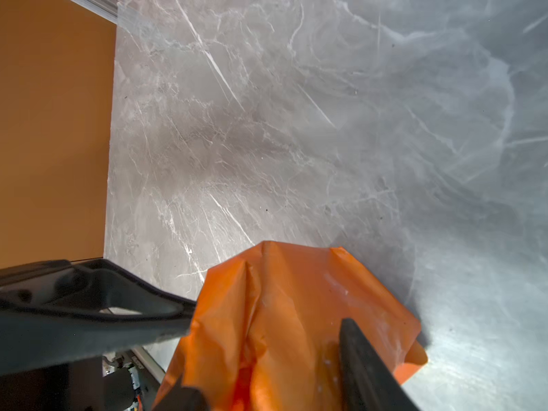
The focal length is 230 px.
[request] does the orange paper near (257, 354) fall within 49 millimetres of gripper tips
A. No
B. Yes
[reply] B. Yes
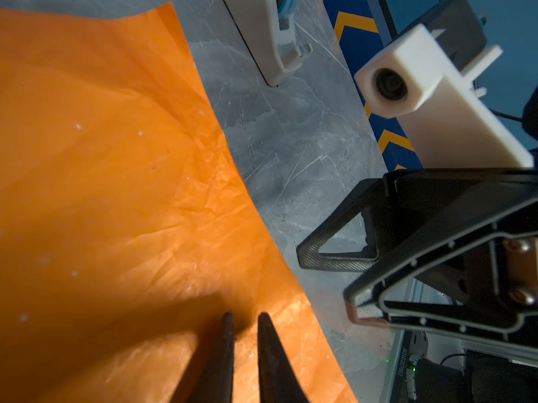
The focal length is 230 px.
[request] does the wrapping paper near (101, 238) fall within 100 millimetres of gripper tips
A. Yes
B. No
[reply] A. Yes
